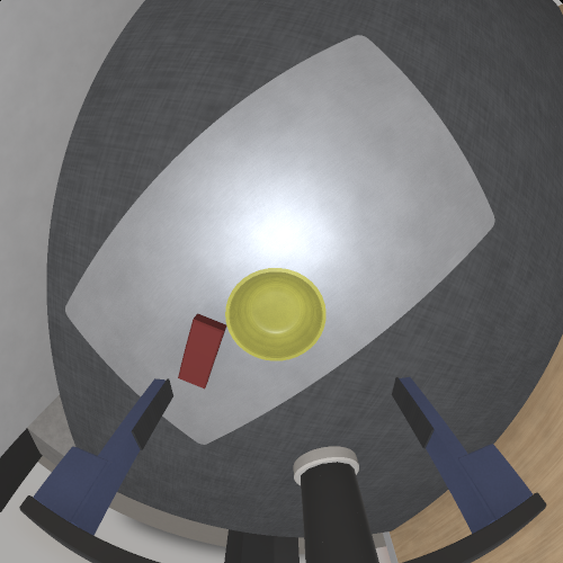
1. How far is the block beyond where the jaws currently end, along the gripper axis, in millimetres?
Measured along the approach axis, the fingertips are short of the block by 107 mm.
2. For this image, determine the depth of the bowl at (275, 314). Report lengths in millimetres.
The distance between the lens and the bowl is 213 mm.
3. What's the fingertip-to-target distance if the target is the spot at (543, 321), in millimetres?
The separation between the fingertips and the spot at (543, 321) measures 441 mm.
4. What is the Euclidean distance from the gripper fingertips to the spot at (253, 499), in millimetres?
Measured at the fingertips, my distance to the spot at (253, 499) is 389 mm.
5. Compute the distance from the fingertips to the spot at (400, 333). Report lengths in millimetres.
From the fingertips, the distance to the spot at (400, 333) comes to 177 mm.
